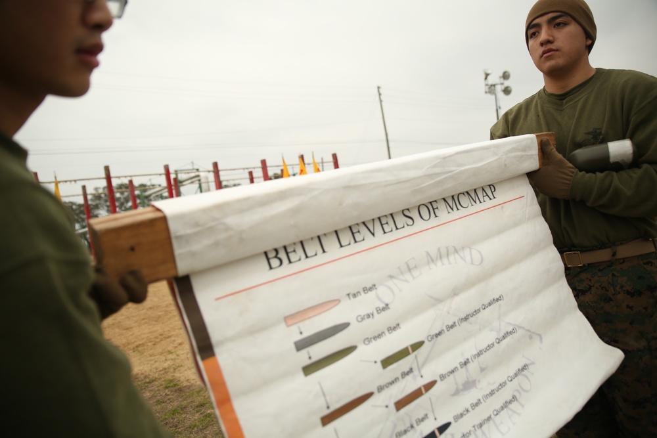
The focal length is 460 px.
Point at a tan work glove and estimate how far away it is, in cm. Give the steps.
Location: (552, 173)
Opposite edges: (546, 138), (556, 197)
Apparent size = √((556 − 546)² + (197 − 138)²) = 60 px
Physical size ≈ 16.0 cm
Distance from the camera = focal length × physical size ÷ apparent size = 460 × 16.0 ÷ 60 = 122.7 cm
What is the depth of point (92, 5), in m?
0.998
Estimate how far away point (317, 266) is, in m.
1.068
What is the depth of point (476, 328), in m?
1.134
